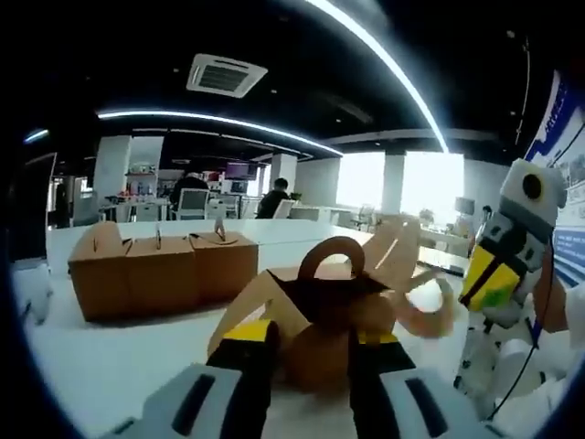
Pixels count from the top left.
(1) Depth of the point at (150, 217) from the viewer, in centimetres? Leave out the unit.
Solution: 219.3
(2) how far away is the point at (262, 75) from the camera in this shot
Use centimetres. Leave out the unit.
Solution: 171.0
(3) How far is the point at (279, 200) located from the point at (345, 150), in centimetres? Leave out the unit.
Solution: 325.7
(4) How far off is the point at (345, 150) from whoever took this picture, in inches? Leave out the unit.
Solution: 191.5
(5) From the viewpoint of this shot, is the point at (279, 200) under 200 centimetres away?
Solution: no
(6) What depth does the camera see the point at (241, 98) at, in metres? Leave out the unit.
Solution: 2.583
